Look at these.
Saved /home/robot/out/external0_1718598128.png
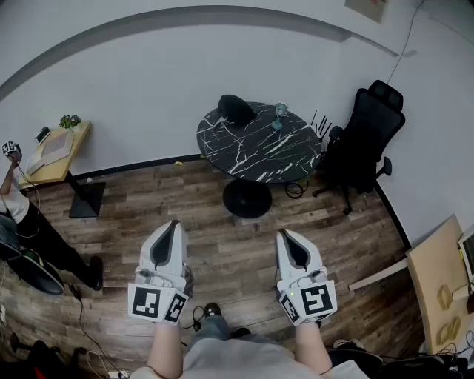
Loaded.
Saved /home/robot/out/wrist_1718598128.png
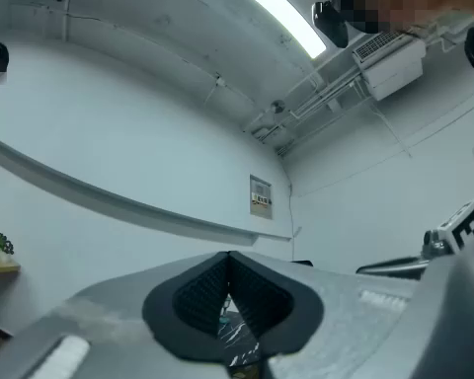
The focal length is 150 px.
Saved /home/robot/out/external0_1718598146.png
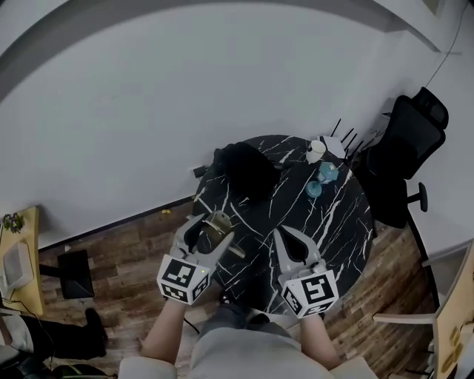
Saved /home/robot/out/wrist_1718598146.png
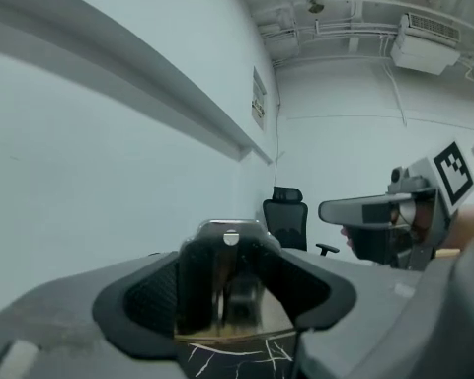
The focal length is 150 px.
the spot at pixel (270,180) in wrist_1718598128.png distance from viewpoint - 7 feet
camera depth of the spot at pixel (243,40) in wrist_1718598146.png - 3 feet
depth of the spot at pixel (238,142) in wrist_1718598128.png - 7 feet
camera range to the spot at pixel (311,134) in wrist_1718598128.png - 7 feet
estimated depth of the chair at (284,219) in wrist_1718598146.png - 5 feet
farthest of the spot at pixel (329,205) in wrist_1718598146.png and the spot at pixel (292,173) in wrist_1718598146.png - the spot at pixel (292,173) in wrist_1718598146.png
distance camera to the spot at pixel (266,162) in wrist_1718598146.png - 6 feet
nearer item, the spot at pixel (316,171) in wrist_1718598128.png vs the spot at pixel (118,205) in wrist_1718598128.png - the spot at pixel (118,205) in wrist_1718598128.png
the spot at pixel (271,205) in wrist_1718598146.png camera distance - 5 feet
